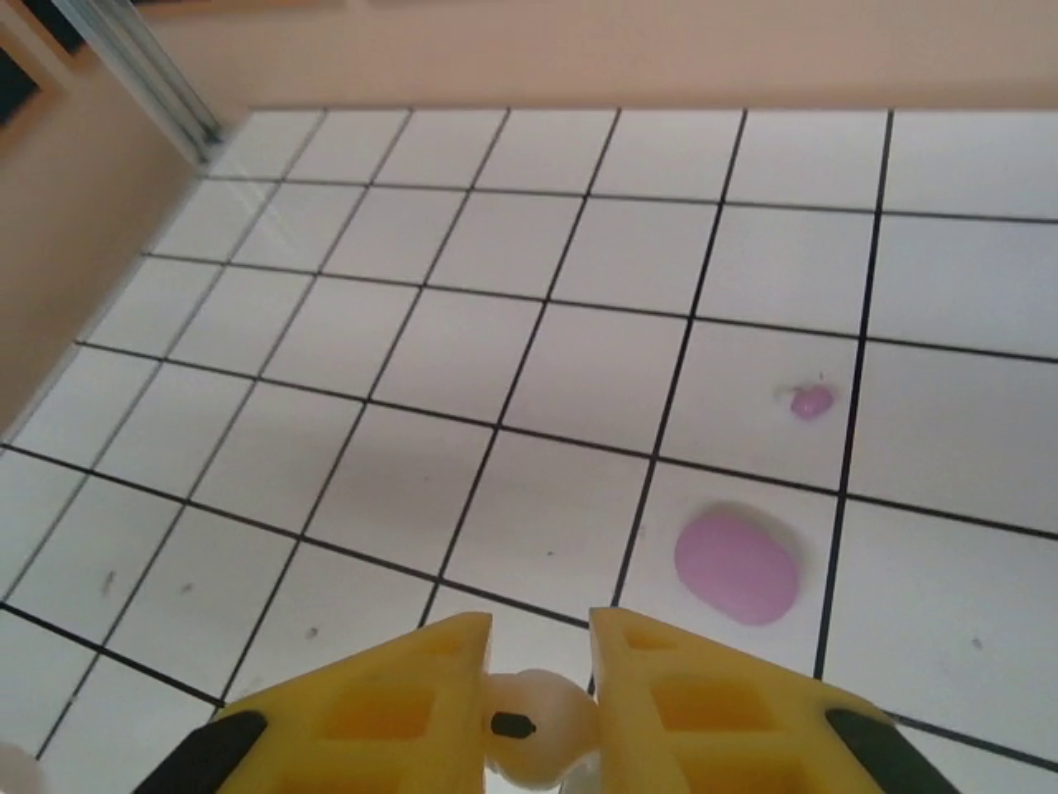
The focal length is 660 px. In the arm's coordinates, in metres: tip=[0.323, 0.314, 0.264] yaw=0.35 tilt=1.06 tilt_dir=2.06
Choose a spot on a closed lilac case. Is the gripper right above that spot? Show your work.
Closed lilac case: pixel (738, 566)
Where the gripper would land: (553, 655)
Error right in the image: about 0.042 m
Error up in the image: about 0.087 m
Image right, in the arm's axes = (cos(yaw), sin(yaw)) = (cos(0.35), sin(0.35)) = (0.939, 0.343)
Image up, in the arm's axes = (-sin(yaw), cos(yaw)) = (-0.343, 0.939)
Move = error right * image right + error up * image up = 0.042 * (0.939, 0.343) + 0.087 * (-0.343, 0.939) = (0.010, 0.096) m
Goal = tip + move = (0.323, 0.314) + (0.010, 0.096) = (0.333, 0.410) m
Length of the move = sqrt(0.010^2 + 0.096^2) = 0.097 m
Lined up (within 0.02 m)? 0.097 >= 0.02, so no
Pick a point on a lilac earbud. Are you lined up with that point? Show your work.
Lilac earbud: pixel (810, 399)
Where the gripper would land: (553, 655)
Error right in the image: about 0.096 m
Error up in the image: about 0.173 m
Image right, in the arm's axes = (cos(yaw), sin(yaw)) = (cos(0.35), sin(0.35)) = (0.939, 0.343)
Image up, in the arm's axes = (-sin(yaw), cos(yaw)) = (-0.343, 0.939)
Move = error right * image right + error up * image up = 0.096 * (0.939, 0.343) + 0.173 * (-0.343, 0.939) = (0.031, 0.195) m
Goal = tip + move = (0.323, 0.314) + (0.031, 0.195) = (0.354, 0.509) m
Length of the move = sqrt(0.031^2 + 0.195^2) = 0.197 m
Lined up (within 0.02 m)? 0.197 >= 0.02, so no
